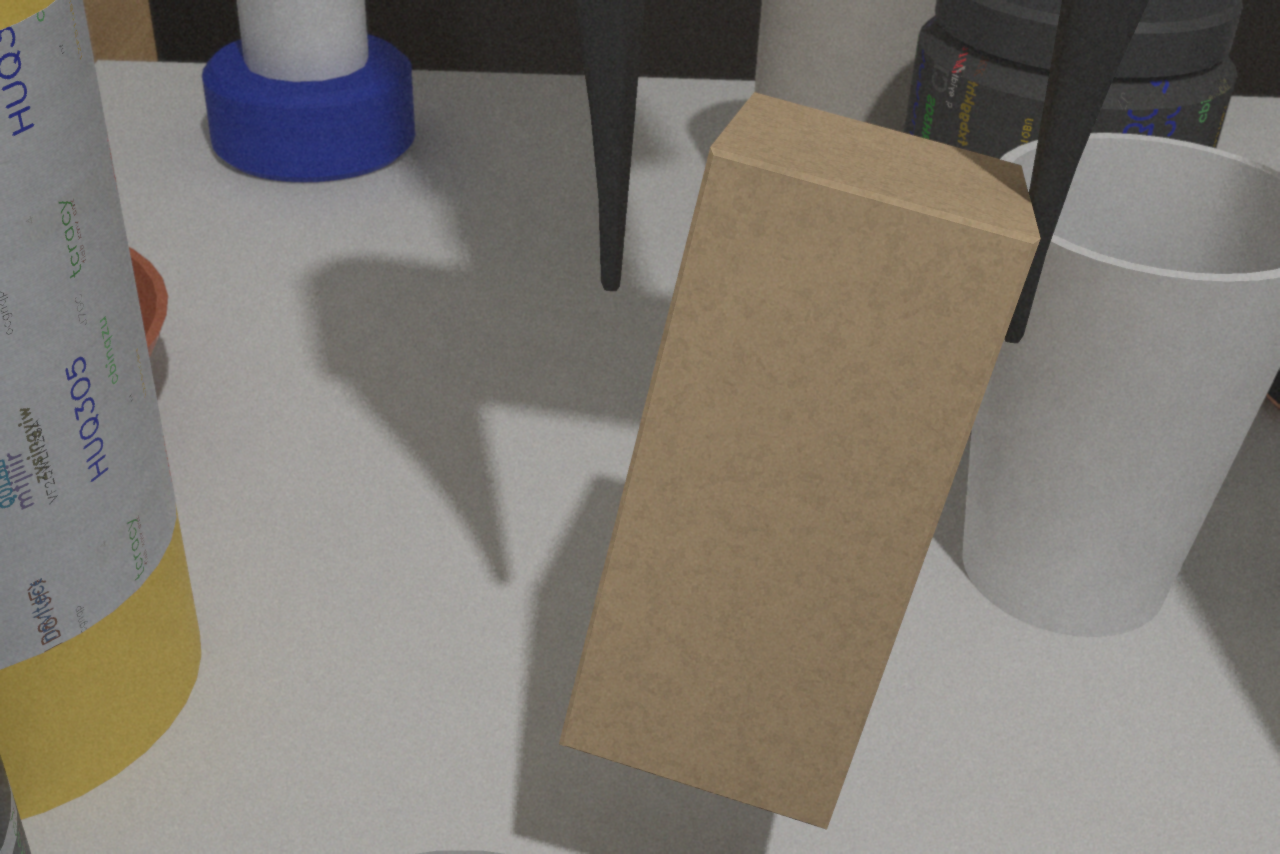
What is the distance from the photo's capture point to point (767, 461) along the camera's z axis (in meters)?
0.21

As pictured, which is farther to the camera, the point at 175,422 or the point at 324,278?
the point at 324,278

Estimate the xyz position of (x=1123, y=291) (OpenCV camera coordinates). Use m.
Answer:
(0.096, -0.027, 0.281)

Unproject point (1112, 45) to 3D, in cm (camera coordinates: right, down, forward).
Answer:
(6.6, -5.3, 19.8)

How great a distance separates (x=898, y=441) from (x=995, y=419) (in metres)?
0.13

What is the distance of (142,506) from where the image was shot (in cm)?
28.0

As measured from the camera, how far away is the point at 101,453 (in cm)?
26.3

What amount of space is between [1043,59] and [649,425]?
192mm

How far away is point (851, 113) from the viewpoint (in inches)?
17.97

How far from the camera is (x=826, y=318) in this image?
0.661 ft

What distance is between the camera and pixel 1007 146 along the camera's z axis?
0.36m

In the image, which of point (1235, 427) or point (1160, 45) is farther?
point (1160, 45)

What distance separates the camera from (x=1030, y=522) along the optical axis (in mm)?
328

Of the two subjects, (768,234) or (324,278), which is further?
(324,278)

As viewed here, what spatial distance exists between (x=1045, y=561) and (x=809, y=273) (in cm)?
15.8

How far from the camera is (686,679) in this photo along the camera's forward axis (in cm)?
22.8

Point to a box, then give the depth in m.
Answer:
(796, 450), 0.210 m

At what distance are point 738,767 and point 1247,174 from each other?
190 mm
